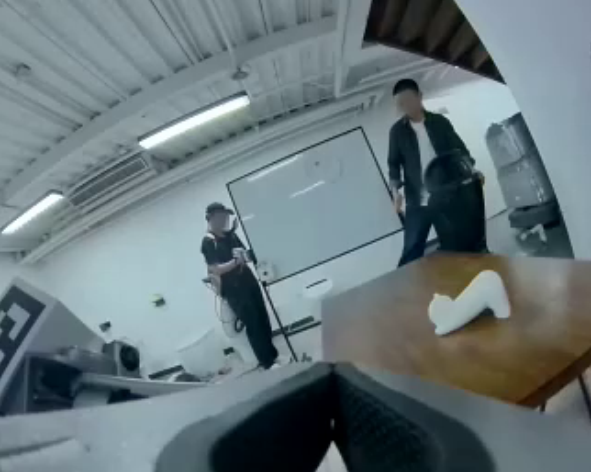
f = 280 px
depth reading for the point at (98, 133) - 7.5 ft.
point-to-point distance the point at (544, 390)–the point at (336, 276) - 10.7 ft.
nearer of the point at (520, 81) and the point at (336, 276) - The point at (520, 81).
